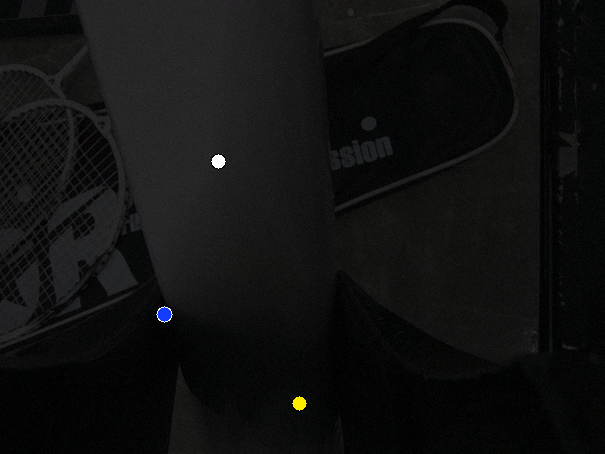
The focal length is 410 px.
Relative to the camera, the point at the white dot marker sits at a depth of eighty-eight millimetres.
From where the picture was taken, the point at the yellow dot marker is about one hundred seventeen millimetres away.
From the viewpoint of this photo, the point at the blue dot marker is one hundred eight millimetres away.
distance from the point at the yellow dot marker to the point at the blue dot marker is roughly forty-six millimetres
